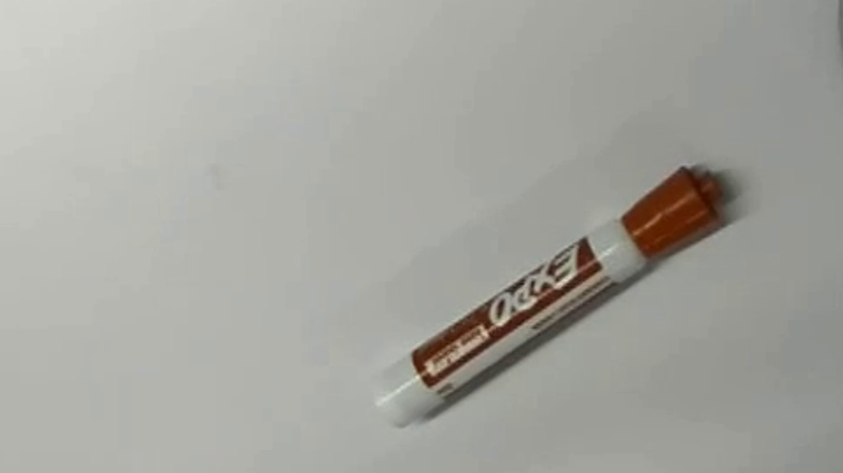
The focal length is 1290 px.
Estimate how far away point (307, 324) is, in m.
0.398
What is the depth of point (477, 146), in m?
0.374
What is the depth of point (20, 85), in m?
0.381
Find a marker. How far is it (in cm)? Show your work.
Pixel: (553, 298)
Endpoints: (378, 406), (724, 183)
Apparent span = √((724 - 378)² + (406 - 183)²) = 412 px
Physical span ≈ 12.6 cm
Distance from the camera = focal length × physical span / apparent span = 1290 × 12.6 / 412 = 39.5 cm
